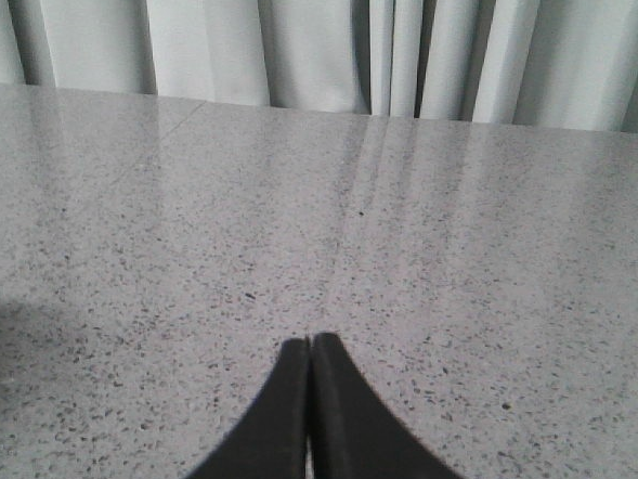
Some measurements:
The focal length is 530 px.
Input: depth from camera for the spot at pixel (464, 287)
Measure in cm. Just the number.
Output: 29.2
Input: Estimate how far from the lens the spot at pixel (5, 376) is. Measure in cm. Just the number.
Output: 21.5
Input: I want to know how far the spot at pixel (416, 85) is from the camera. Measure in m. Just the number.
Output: 0.621
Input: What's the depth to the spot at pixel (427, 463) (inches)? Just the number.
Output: 2.7
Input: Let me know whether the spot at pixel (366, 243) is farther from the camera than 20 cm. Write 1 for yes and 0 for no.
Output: 1
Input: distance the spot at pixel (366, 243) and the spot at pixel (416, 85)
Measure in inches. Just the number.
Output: 13.9
